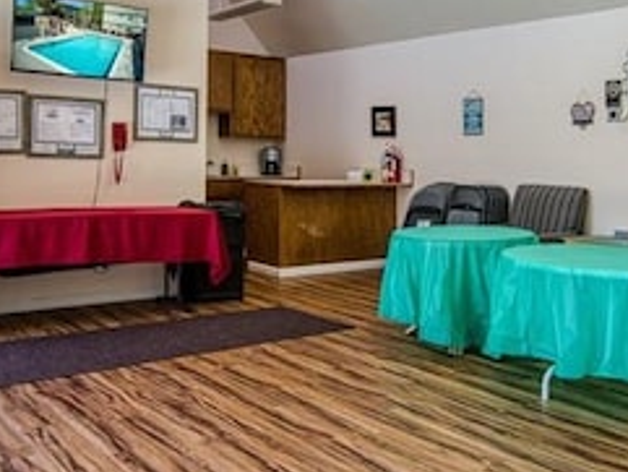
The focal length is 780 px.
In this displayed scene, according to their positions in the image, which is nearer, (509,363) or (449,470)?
(449,470)

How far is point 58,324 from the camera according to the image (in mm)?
5649

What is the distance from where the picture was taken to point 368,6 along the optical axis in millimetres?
7849

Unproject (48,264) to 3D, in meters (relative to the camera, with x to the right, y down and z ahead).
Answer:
(-1.75, 0.18, 5.35)

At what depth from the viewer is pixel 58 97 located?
19.9 ft

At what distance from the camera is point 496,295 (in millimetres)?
4154

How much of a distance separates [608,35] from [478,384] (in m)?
3.60

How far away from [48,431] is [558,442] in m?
2.18

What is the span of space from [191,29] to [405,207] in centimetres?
297

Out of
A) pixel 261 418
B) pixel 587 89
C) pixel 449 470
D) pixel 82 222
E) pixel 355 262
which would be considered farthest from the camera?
pixel 355 262

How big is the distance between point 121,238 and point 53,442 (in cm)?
242

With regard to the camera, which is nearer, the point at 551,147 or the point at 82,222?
the point at 82,222

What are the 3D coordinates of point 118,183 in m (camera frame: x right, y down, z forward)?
(-1.55, -0.43, 6.41)

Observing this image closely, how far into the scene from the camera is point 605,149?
6348 millimetres

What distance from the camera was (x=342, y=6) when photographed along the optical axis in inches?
318

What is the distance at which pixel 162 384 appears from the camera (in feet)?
13.7

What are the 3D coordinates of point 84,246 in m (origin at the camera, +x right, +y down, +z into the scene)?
(-1.55, 0.06, 5.48)

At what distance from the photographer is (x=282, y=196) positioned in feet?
24.5

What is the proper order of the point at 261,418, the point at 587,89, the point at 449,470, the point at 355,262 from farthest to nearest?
the point at 355,262, the point at 587,89, the point at 261,418, the point at 449,470

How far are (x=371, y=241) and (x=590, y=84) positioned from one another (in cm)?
279

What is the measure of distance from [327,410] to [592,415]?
1.24m

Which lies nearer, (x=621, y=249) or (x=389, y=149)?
(x=621, y=249)

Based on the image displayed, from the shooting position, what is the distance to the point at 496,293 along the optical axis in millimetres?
4165
